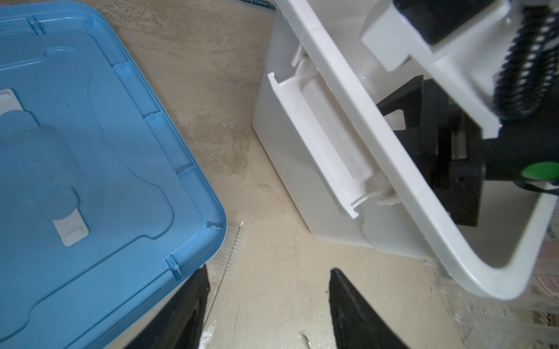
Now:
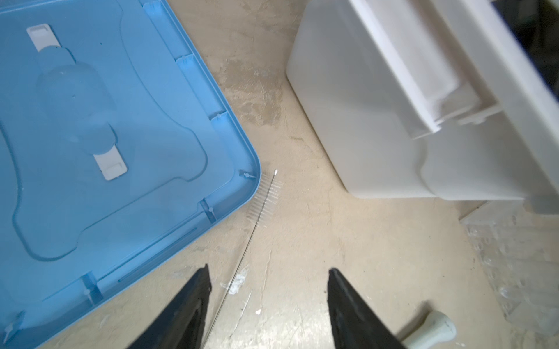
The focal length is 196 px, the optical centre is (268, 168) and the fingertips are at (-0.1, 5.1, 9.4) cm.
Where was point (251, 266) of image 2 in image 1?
[218, 321]
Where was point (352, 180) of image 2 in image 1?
[315, 224]
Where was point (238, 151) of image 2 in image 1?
[206, 203]
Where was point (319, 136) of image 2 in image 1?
[284, 183]
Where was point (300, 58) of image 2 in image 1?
[262, 117]
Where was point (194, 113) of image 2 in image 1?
[161, 169]
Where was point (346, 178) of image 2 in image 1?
[310, 222]
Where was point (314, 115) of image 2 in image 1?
[278, 164]
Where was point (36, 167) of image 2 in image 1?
out of view
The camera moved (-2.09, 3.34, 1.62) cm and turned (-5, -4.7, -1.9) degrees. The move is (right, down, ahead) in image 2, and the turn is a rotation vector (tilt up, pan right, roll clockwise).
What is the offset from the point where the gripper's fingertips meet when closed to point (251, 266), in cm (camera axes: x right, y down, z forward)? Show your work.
Same point in image 1: (218, 321)
Lens distortion: small, but non-square pixels can throw off triangulation
Estimated depth ≈ 19.8 cm
Right of the camera ≈ -1.8 cm
Down from the camera ≈ 9.3 cm
Offset = (right, down, depth) - fingertips = (-1.8, 9.3, 19.8) - (-0.1, 5.1, 9.4) = (-1.7, 4.2, 10.4) cm
Between the fingers? no
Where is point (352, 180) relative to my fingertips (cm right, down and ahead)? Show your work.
Same point in image 1: (315, 224)
Lens distortion: small, but non-square pixels can throw off triangulation
Estimated depth ≈ 21.9 cm
Right of the camera = (x - centre x) × depth / focal length = (352 - 268) × 21.9 / 196 = 9.4 cm
Down from the camera = (y - centre y) × depth / focal length = (180 - 168) × 21.9 / 196 = 1.3 cm
Offset = (right, down, depth) - fingertips = (9.4, 1.3, 21.9) - (-0.1, 5.1, 9.4) = (9.5, -3.8, 12.5) cm
Between the fingers? no
